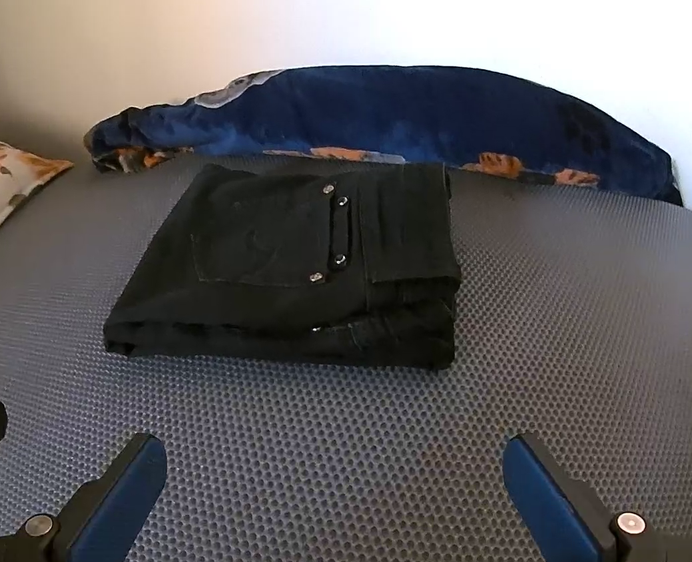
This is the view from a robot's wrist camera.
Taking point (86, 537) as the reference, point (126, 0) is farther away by 41 cm.
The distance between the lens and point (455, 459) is 21 cm.
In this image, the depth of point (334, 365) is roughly 26 cm.
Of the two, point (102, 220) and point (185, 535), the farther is point (102, 220).
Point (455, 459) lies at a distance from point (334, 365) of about 10 cm.
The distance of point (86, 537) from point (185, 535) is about 16 cm.
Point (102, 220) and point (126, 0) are 38 cm apart.
